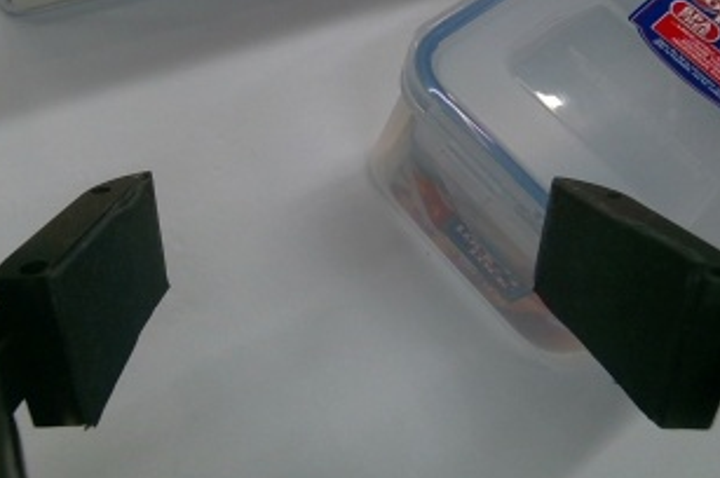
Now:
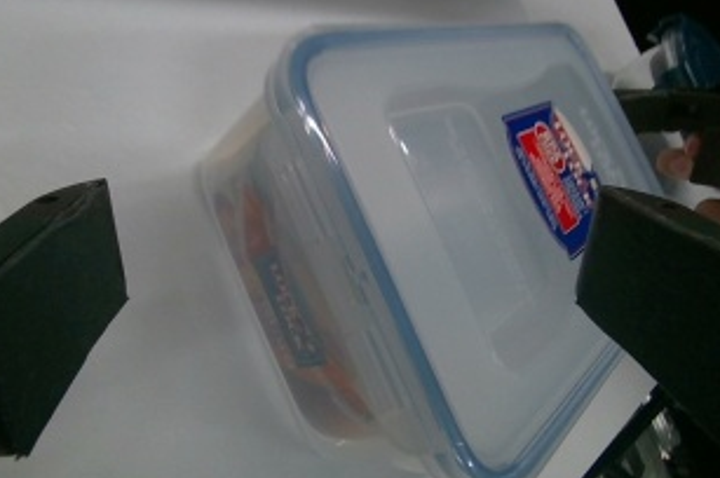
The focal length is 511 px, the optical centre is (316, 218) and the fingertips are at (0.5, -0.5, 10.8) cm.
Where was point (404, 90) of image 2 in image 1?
[522, 41]
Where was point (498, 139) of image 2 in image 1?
[631, 41]
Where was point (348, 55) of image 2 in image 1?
[462, 33]
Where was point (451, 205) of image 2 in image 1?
[601, 124]
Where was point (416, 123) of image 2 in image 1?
[542, 65]
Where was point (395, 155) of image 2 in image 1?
[533, 104]
